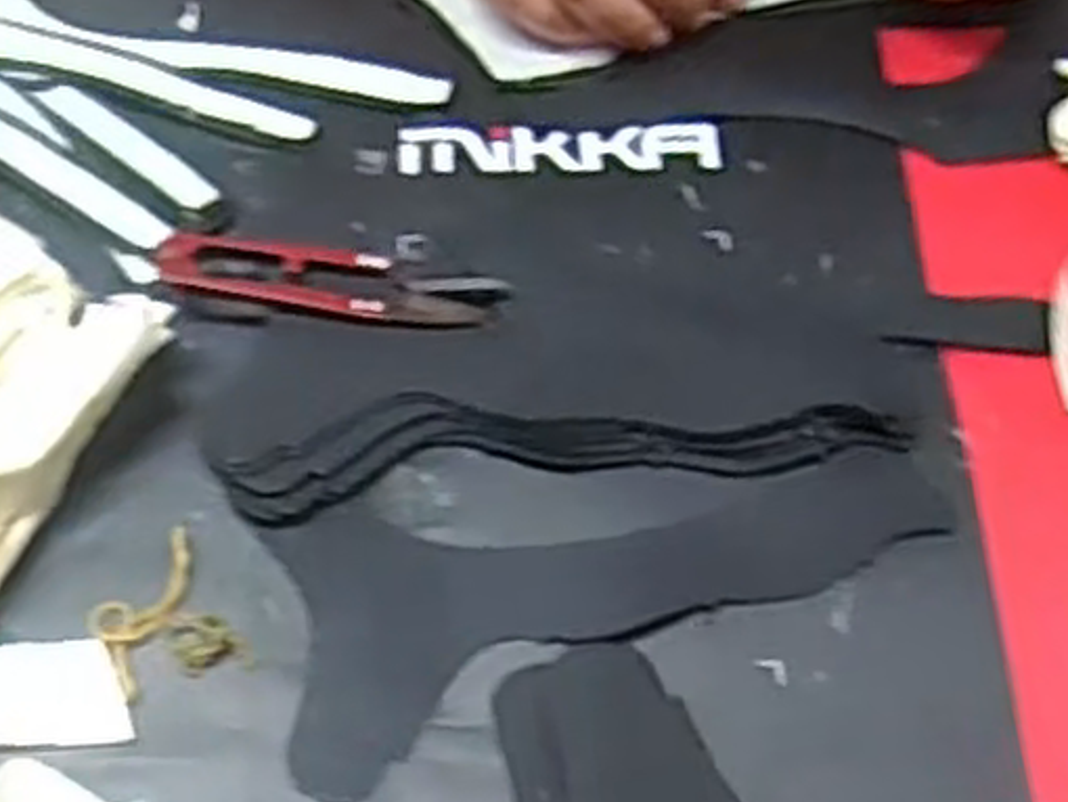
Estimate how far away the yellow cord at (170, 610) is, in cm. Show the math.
Edges: (174, 528), (232, 657)
Real size ≈ 3.8 cm
Size in the image = √((232 - 174)² + (657 - 528)²) = 141 px
Focal length ≈ 1520 px
Depth = focal length × real size / size in the image = 1520 × 3.8 / 141 = 41.0 cm
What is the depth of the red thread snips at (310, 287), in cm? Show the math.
Edges: (153, 258), (501, 303)
Real size ≈ 10.6 cm
Size in the image = √((501 - 153)² + (303 - 258)²) = 351 px
Depth = focal length × real size / size in the image = 1520 × 10.6 / 351 = 45.9 cm
